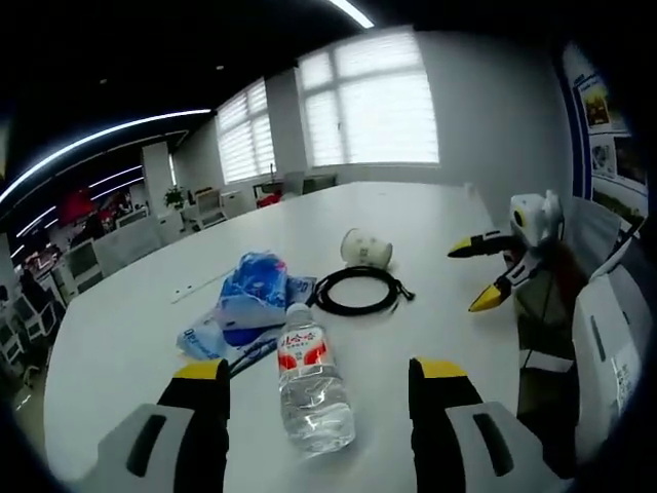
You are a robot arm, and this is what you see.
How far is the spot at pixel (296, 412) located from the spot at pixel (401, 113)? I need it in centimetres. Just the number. 250.8
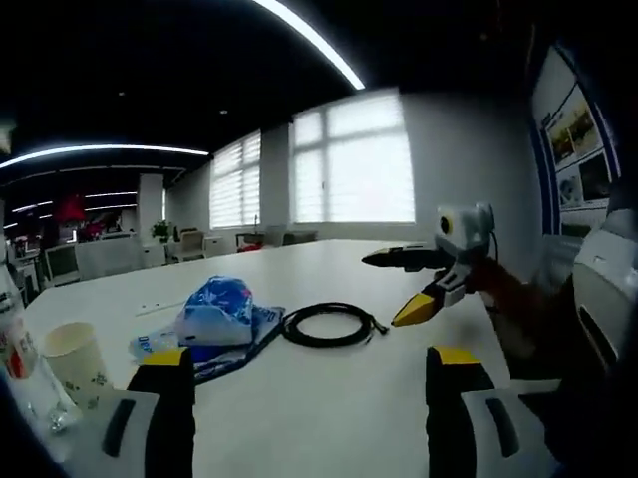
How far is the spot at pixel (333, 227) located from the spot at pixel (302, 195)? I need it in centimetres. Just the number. 76.2
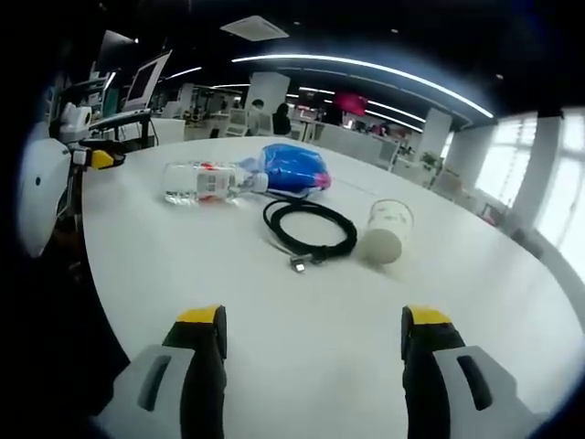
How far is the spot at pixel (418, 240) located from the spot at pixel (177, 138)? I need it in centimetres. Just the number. 202.9
